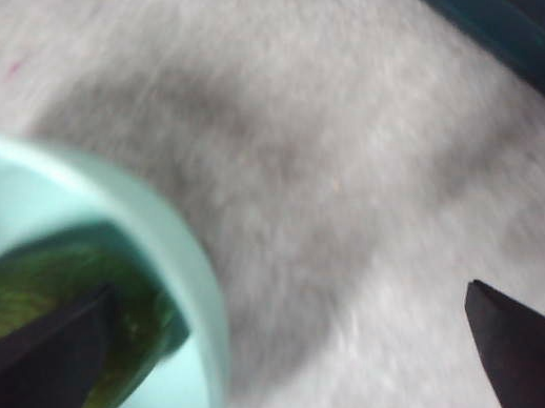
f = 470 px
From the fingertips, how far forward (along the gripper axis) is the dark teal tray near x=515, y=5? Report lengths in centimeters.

3.1cm.

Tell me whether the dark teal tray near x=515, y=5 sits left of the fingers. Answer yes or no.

No.

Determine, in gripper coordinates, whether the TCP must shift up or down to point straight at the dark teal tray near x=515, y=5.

Up.

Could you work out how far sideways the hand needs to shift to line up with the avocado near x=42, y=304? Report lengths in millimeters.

Left: 60mm.

